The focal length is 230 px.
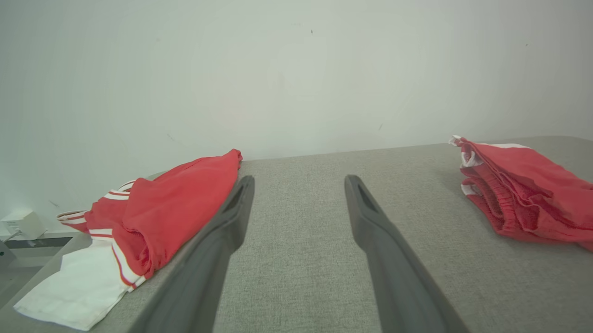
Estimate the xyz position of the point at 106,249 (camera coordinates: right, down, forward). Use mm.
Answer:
(-237, 92, 265)

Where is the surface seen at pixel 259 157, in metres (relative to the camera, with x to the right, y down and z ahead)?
(-0.113, -0.053, 0.652)

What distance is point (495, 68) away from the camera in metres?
0.586

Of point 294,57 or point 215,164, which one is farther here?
point 294,57

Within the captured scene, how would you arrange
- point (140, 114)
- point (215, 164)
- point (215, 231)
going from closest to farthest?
point (215, 231) → point (215, 164) → point (140, 114)

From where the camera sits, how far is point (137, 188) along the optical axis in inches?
12.53

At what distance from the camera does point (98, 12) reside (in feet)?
1.577

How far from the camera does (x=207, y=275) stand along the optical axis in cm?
6.2

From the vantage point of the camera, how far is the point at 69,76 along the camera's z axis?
1.733 feet

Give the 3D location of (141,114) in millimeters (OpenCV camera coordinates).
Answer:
(-420, -163, 582)

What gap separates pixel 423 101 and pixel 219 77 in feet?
1.807

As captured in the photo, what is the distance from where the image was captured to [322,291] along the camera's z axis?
206 millimetres

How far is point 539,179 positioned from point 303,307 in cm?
26.8

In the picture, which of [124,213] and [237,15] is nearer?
[124,213]

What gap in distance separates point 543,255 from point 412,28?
55.5 centimetres

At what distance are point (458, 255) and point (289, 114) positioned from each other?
0.495 meters

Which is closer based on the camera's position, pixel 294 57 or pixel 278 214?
pixel 278 214

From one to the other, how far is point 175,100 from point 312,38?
0.383 m

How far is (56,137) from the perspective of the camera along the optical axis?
0.585 metres

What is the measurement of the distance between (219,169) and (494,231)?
0.391 m

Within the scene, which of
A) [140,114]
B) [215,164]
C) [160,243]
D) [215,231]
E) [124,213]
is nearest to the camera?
[215,231]

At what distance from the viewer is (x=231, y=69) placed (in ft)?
1.819

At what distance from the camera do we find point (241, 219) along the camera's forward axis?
0.084m
